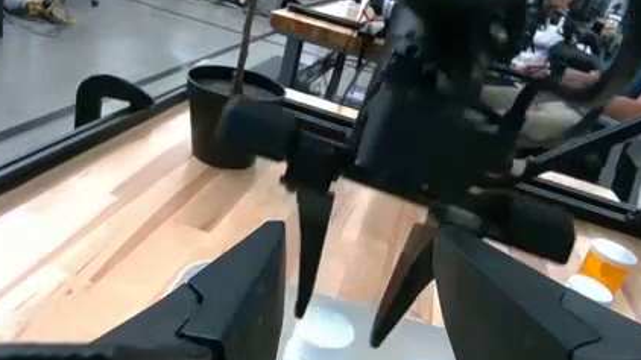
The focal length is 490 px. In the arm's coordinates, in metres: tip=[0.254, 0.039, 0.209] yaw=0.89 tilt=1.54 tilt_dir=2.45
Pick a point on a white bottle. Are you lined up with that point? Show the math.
White bottle: pixel (316, 348)
Going straight down, the gripper lands: below the picture
Gap right in the picture: about 0.020 m
Gap up in the picture: about 0.131 m
Picture right, in the arm's axes = (cos(yaw), sin(yaw)) = (cos(0.89), sin(0.89)) = (0.629, 0.777)
Picture up, in the arm's axes = (-sin(yaw), cos(yaw)) = (-0.777, 0.629)
Move = gap right * picture right + gap up * picture up = 0.020 * (0.629, 0.777) + 0.131 * (-0.777, 0.629) = (-0.089, 0.098) m
Target = tip + move = (0.254, 0.039) + (-0.089, 0.098) = (0.165, 0.137) m
Distance to move = sqrt((-0.089)^2 + 0.098^2) = 0.132 m
Lined up (within 0.02 m)? 0.132 >= 0.02, so no
